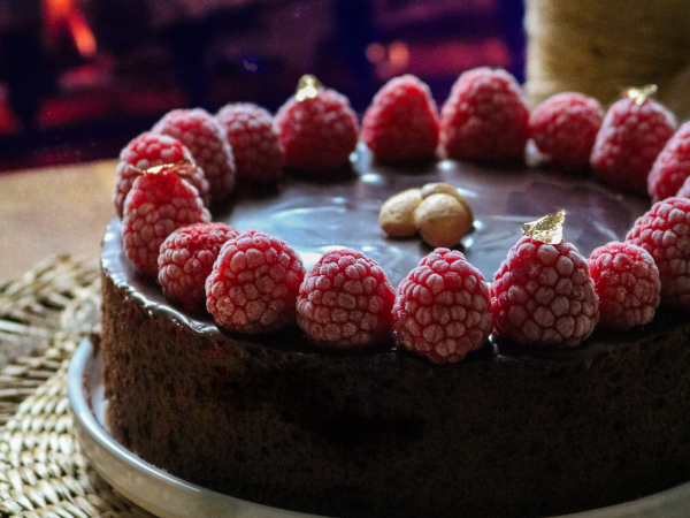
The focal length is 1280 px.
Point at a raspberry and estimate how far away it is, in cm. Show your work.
Pixel: (443, 307)
Opposite edges: (439, 363), (446, 249)
Apparent span = sqrt((446 - 439)^2 + (363 - 249)^2) = 114 px
Actual span: about 2.4 cm
Depth = focal length * actual span / apparent span = 1280 * 2.4 / 114 = 26.9 cm
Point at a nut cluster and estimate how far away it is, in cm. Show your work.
Pixel: (428, 214)
Opposite edges: (378, 214), (473, 215)
Apparent span = sqrt((473 - 378)^2 + (215 - 214)^2) = 95 px
Actual span: about 2.5 cm
Depth = focal length * actual span / apparent span = 1280 * 2.5 / 95 = 33.7 cm
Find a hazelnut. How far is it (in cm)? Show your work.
Pixel: (442, 220)
Opposite edges: (416, 207), (466, 233)
Apparent span = sqrt((466 - 416)^2 + (233 - 207)^2) = 56 px
Actual span: about 1.4 cm
Depth = focal length * actual span / apparent span = 1280 * 1.4 / 56 = 32.0 cm
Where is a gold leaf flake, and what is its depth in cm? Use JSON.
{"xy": [546, 228], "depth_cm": 27.9}
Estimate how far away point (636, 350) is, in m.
0.28
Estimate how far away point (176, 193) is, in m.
0.31
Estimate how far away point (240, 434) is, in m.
0.29
